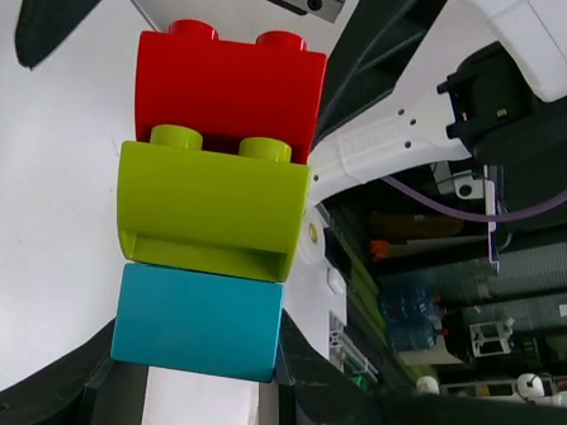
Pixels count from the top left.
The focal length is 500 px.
How broad is the lime green lego seen at (201, 211)?
22 millimetres
Measure longest side of the lime green lego seen at (201, 211).
1: 71 millimetres 2: 32 millimetres 3: 21 millimetres 4: 47 millimetres
2: 32 millimetres
At what distance from the camera does the lime green lego seen at (201, 211) appear?
1: 21 millimetres 2: 43 millimetres 3: 170 millimetres 4: 85 millimetres
4: 85 millimetres
